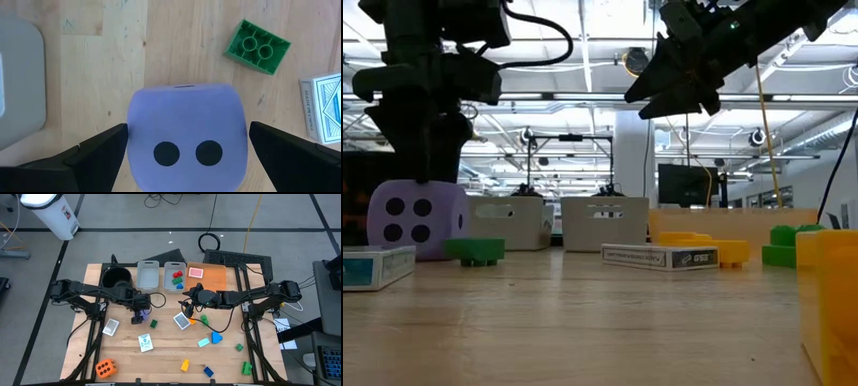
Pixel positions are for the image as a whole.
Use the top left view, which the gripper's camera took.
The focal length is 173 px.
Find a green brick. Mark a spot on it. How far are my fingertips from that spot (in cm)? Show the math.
Where the fingertips would meet: at (187, 127), depth ~ 11.0 cm
Green brick: at (258, 47), depth ~ 15.7 cm
Forward = object depth - fingertip depth = 15.7 - 11.0 = 4.7 cm
Right of the fingertips ~ 6.9 cm
Down from the fingertips ~ -6.5 cm
Straight-line distance = sqrt(forward**2 + right**2 + down**2) = sqrt(4.7**2 + 6.9**2 + (-6.5)**2) = 10.6 cm
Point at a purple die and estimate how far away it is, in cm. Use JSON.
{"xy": [187, 135], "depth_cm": 10.8}
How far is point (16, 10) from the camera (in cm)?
18.2
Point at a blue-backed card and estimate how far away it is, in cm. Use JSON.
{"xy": [322, 106], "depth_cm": 16.0}
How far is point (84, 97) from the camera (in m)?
0.190
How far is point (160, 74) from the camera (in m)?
0.183
